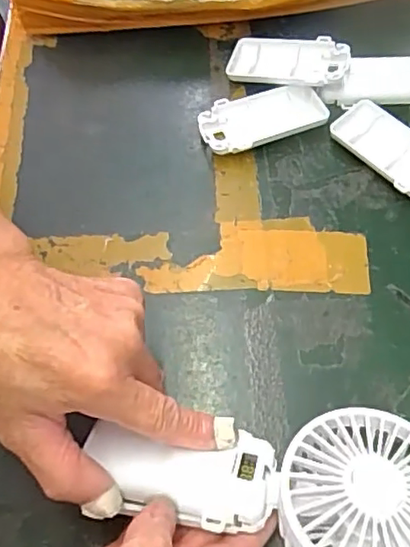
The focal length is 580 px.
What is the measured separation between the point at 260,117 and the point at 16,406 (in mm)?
263

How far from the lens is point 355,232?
1.307 ft

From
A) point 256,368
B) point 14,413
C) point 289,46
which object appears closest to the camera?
point 14,413

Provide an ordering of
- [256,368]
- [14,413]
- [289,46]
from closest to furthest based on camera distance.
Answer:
[14,413] → [256,368] → [289,46]

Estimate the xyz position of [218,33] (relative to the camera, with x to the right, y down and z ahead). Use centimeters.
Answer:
(1.1, -20.8, 48.0)

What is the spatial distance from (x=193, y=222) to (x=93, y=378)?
16.6 cm

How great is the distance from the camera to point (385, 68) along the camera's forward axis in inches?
17.25

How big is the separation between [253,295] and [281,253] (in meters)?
0.04

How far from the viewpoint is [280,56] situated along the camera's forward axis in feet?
1.49

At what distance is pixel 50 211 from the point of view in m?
0.41

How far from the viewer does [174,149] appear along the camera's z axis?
438 mm

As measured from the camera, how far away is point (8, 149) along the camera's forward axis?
0.44 meters

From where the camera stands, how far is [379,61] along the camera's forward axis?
1.444 feet

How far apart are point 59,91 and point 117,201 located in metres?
0.12

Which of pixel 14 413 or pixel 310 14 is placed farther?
pixel 310 14

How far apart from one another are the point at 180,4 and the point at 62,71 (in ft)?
0.38

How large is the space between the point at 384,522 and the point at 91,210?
26.4 cm

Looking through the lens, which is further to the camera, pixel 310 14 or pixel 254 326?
pixel 310 14

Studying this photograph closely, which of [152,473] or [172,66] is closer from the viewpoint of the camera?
[152,473]

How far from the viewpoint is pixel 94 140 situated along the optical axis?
0.44m

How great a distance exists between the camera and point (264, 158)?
42.6cm

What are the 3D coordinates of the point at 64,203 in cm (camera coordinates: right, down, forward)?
(-9.7, -5.1, 41.8)

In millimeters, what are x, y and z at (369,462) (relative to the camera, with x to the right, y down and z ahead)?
(82, 91, 296)
